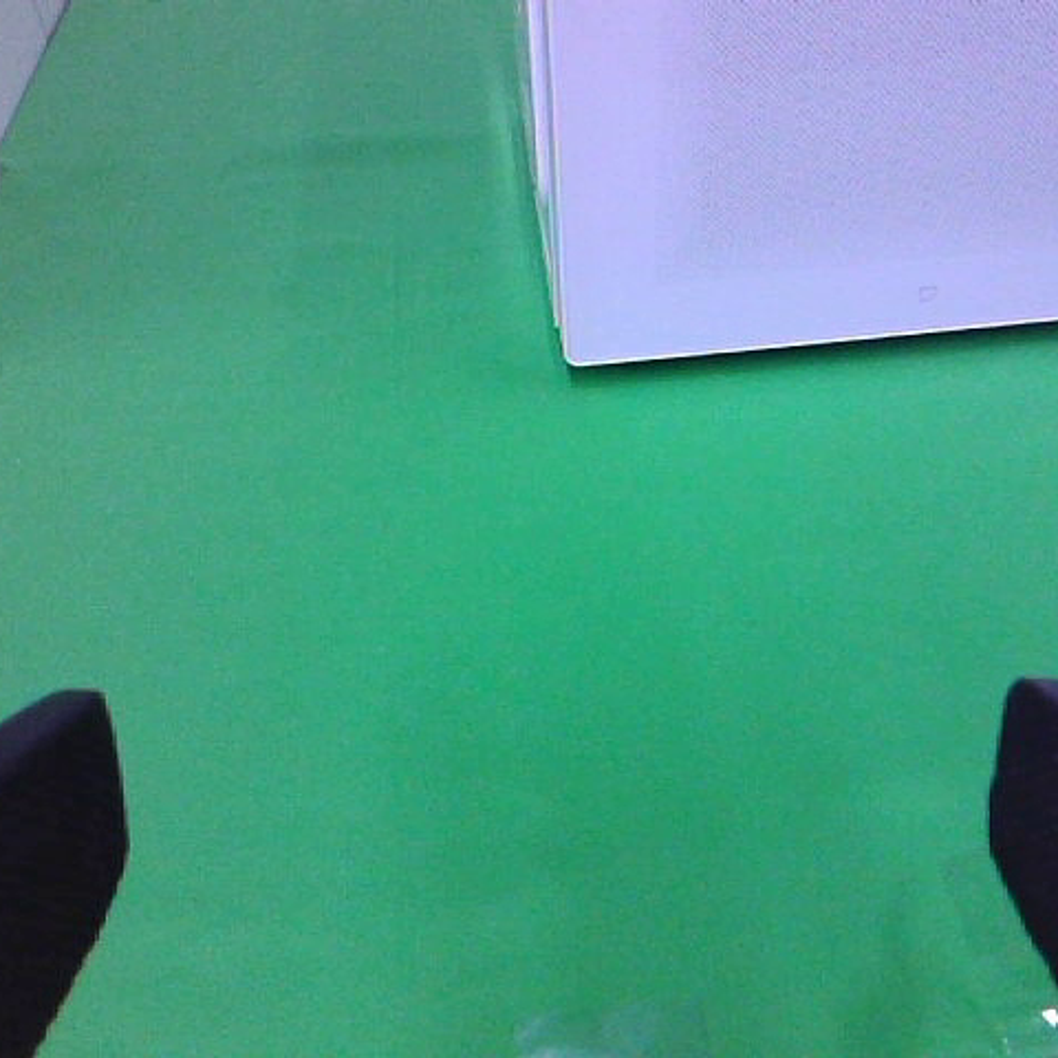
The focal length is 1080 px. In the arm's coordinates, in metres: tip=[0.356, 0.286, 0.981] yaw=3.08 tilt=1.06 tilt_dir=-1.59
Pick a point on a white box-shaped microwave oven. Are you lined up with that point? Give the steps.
White box-shaped microwave oven: at (765, 175)
Going straight down, the gripper lands: below the picture
Offset right in the picture: about 0.080 m
Offset up in the picture: about 0.351 m
Picture right, in the arm's axes = (cos(yaw), sin(yaw)) = (cos(3.08), sin(3.08)) = (-0.998, 0.062)
Picture up, in the arm's axes = (-sin(yaw), cos(yaw)) = (-0.062, -0.998)
Move = offset right * picture right + offset up * picture up = 0.080 * (-0.998, 0.062) + 0.351 * (-0.062, -0.998) = (-0.102, -0.345) m
Target = tip + move = (0.356, 0.286) + (-0.102, -0.345) = (0.254, -0.059) m
Length of the move = sqrt((-0.102)^2 + (-0.345)^2) = 0.360 m
Lined up (within 0.02 m)? 0.360 >= 0.02, so no
